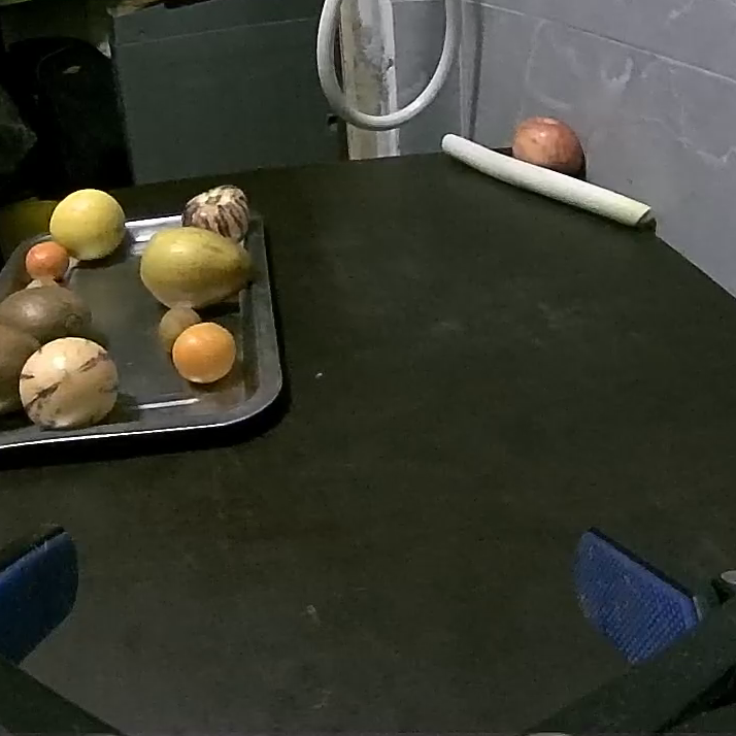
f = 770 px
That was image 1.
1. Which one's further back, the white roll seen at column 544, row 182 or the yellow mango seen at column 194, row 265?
The white roll.
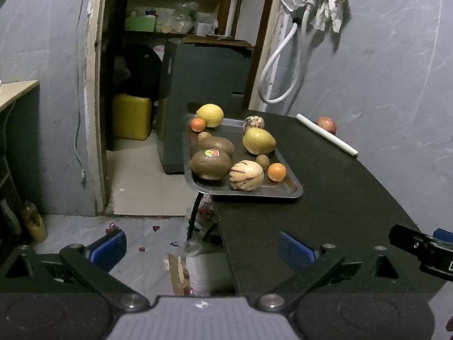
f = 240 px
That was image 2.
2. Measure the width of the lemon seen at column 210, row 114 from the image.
6.1 centimetres.
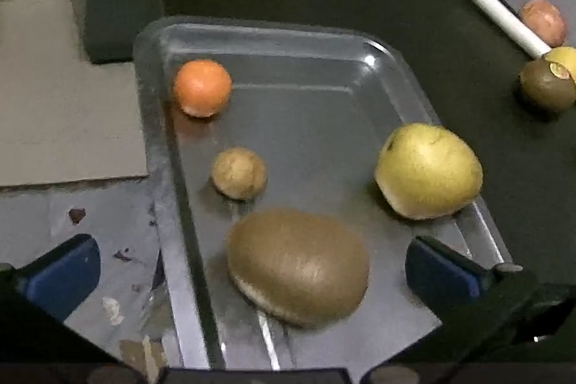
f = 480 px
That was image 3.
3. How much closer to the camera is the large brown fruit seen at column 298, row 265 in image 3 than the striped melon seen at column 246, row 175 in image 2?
15.5 centimetres.
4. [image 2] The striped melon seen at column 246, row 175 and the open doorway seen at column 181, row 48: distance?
104.7 centimetres.
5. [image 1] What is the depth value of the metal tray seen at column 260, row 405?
38.7 centimetres.
